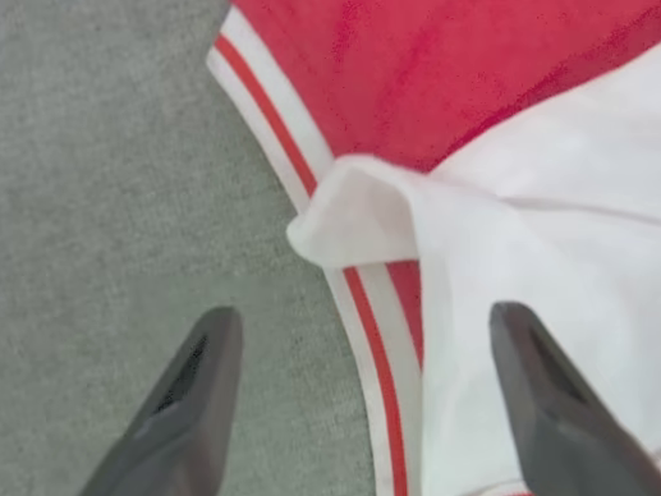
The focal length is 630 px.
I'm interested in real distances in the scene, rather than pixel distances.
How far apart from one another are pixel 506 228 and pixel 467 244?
0.45 inches

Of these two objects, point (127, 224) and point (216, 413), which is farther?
point (127, 224)

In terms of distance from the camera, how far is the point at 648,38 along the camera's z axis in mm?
177

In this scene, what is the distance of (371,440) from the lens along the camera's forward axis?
0.178 m

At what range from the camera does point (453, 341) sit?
0.510ft

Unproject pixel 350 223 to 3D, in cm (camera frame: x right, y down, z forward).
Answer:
(0.5, -0.7, 16.8)

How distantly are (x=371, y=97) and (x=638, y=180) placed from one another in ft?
0.253

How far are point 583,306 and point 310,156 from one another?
0.084 metres

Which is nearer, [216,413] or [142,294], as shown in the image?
[216,413]

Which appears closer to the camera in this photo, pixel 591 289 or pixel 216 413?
pixel 216 413

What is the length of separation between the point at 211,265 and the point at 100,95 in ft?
0.195

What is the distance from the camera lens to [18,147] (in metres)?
0.185

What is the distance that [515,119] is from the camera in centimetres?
16.7

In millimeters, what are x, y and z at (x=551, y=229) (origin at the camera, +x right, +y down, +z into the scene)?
(57, -5, 160)

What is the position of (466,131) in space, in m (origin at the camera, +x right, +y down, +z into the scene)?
(0.038, -0.034, 0.177)

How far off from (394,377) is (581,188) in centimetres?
7.3

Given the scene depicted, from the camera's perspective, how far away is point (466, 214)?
0.513 ft

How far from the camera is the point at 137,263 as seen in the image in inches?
7.18

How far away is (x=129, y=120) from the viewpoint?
0.183 m

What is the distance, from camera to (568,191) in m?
0.164
